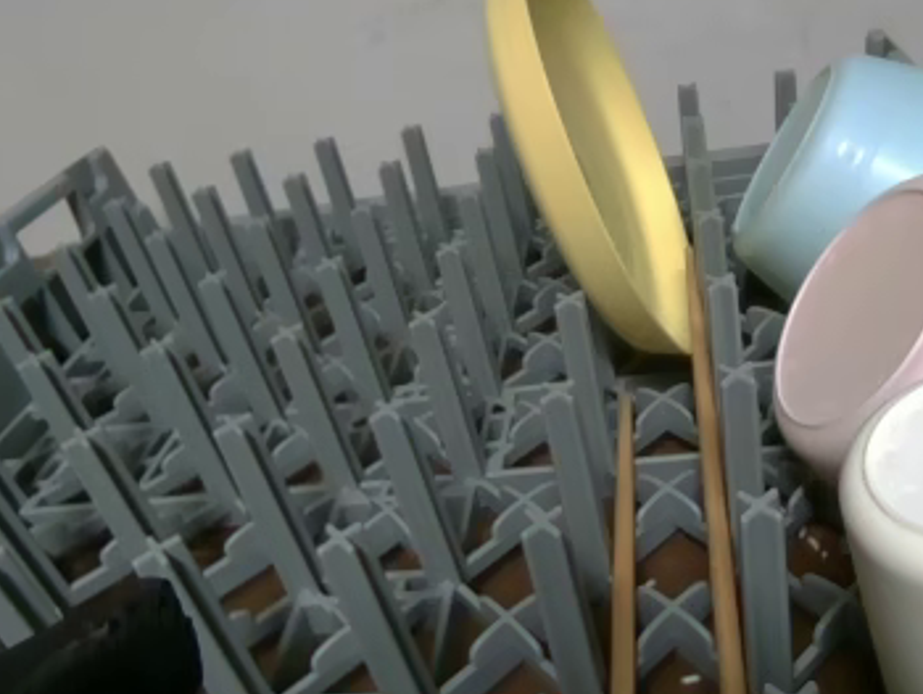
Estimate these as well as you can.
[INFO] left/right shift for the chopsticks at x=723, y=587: Right 4.3 centimetres
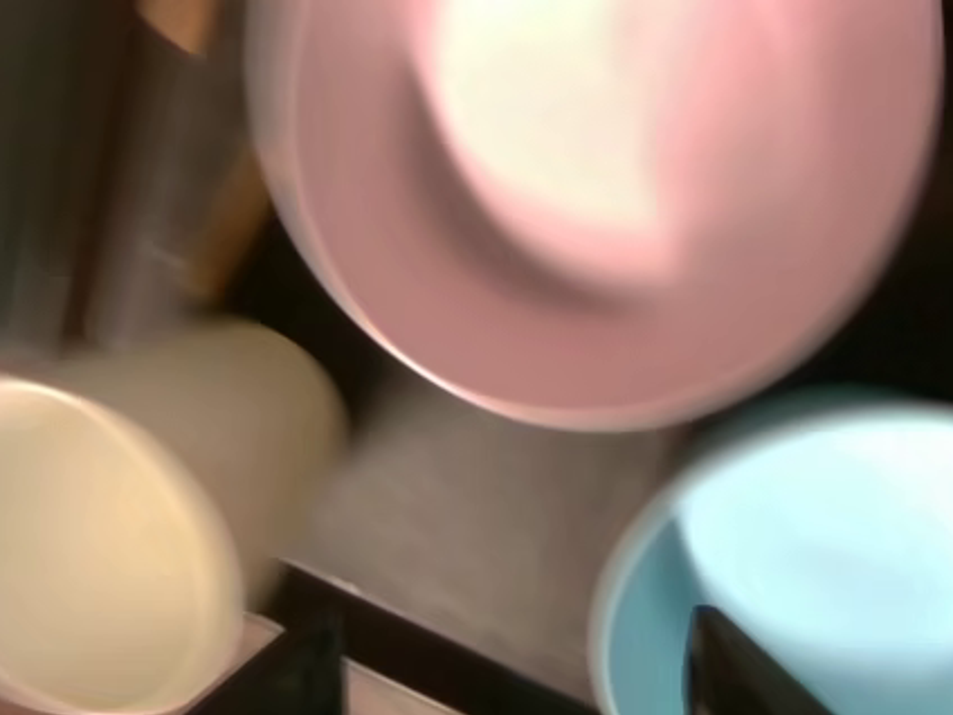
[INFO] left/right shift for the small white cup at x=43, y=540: Left 10.0 centimetres
